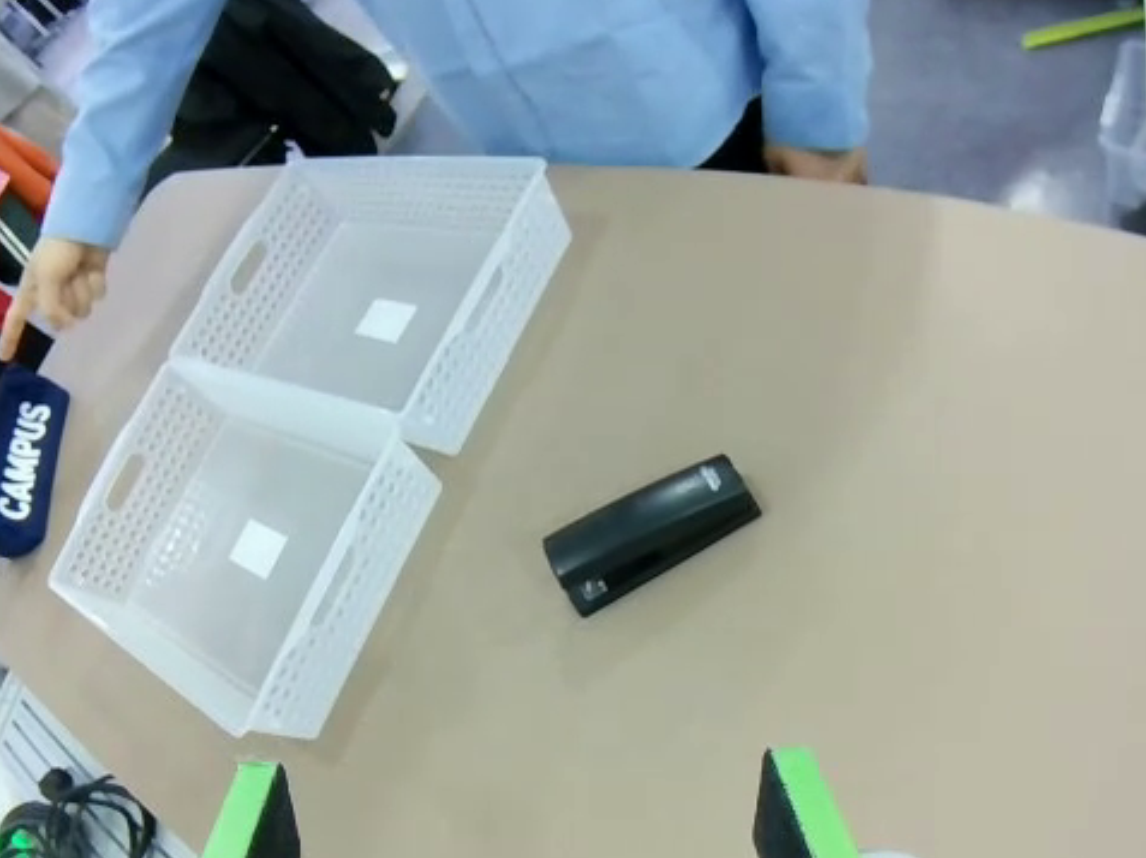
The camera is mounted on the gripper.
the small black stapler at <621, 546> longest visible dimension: 0.11 meters.
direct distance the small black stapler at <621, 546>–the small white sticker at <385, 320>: 0.33 meters.
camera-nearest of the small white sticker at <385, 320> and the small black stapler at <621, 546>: The small black stapler.
